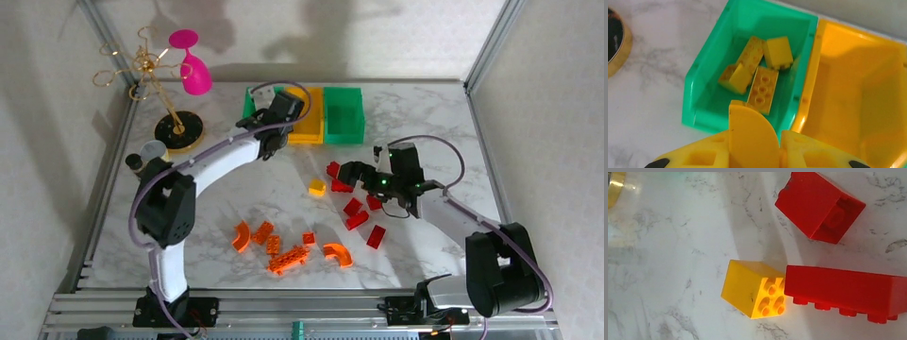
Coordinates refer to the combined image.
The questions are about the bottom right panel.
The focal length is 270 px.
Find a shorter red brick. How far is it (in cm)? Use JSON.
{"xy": [818, 203], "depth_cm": 15.4}
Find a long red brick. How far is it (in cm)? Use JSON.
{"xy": [846, 293], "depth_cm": 13.9}
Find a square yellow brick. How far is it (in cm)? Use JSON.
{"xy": [753, 289], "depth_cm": 18.7}
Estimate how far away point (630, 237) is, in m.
0.44
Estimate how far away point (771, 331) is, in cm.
21.5
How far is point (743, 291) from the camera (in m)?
0.19
